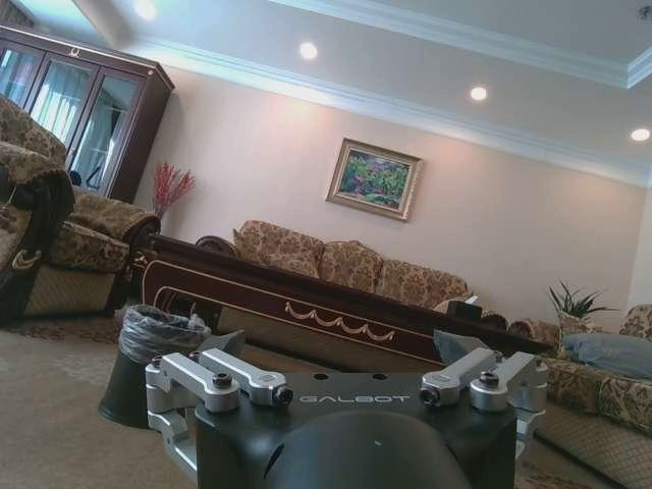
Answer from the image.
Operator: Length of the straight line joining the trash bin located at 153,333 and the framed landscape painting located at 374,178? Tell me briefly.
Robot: Straight line: 10.1 feet.
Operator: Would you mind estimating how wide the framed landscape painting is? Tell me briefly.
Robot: 2.5 feet
